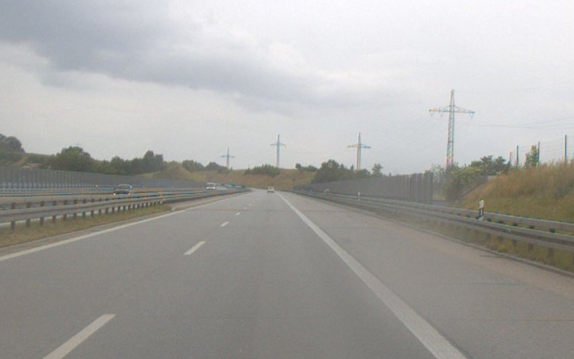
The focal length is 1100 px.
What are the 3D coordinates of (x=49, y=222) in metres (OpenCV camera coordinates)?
(-7.96, 1.38, 36.84)

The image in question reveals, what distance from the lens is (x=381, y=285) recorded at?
1728 cm

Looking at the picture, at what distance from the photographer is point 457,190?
184 ft

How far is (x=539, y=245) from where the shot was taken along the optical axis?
26700mm

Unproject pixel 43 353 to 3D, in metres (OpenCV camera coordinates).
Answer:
(-2.23, 1.52, 10.06)

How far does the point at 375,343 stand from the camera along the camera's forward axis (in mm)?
10747

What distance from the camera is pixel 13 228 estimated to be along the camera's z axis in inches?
1276

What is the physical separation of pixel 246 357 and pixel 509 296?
6.91 meters

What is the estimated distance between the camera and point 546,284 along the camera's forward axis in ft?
58.8

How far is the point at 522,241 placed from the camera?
28.7 meters

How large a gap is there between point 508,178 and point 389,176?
22.8 meters

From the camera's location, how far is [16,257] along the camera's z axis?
76.3 ft

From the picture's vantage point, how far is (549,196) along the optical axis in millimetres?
34996

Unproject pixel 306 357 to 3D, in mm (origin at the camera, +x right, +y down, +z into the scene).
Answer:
(181, 1537, 9938)
